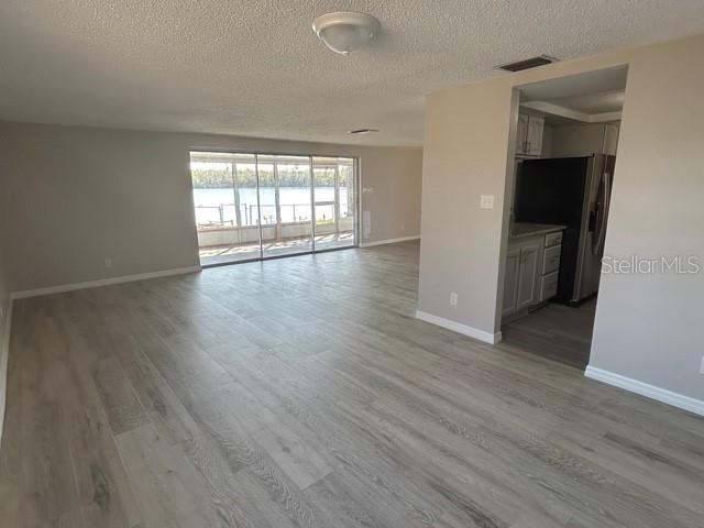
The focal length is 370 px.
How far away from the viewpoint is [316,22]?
1831 millimetres

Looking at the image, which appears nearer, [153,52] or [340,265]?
[153,52]

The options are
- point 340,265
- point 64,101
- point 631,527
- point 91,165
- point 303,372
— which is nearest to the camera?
point 631,527

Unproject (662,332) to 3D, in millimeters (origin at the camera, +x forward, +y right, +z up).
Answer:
(2439, 2057, -455)

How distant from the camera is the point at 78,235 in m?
5.22

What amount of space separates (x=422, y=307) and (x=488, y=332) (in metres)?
0.78

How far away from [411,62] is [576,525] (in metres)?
2.73

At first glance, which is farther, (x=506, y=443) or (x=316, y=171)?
(x=316, y=171)

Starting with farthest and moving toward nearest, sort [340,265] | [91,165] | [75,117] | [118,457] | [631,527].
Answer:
1. [340,265]
2. [91,165]
3. [75,117]
4. [118,457]
5. [631,527]

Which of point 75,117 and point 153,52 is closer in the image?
point 153,52

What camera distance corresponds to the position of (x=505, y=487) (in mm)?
1787

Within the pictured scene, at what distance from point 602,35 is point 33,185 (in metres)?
6.20

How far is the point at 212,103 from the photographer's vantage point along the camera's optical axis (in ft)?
12.2

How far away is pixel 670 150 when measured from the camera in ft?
7.47

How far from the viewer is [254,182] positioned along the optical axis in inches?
277

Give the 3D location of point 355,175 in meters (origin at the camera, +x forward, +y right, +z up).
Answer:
(8.34, 0.09, 2.01)

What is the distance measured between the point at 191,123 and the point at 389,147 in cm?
500

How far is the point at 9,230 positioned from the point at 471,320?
5.75m

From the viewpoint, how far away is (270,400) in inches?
99.3

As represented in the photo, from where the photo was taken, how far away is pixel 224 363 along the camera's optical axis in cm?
304

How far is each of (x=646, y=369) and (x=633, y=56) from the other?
2.06 meters

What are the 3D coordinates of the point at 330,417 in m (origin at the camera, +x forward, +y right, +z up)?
(2.34, -0.14, -0.98)

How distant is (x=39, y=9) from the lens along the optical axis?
1701 millimetres
